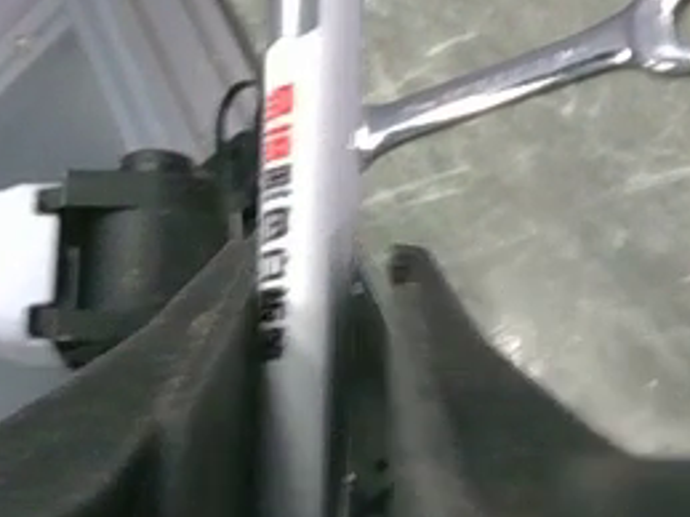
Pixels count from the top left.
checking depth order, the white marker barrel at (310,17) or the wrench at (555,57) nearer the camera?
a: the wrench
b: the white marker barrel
b
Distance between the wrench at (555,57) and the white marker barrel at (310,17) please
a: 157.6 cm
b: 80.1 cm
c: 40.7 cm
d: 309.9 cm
c
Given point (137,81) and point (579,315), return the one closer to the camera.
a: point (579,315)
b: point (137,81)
a
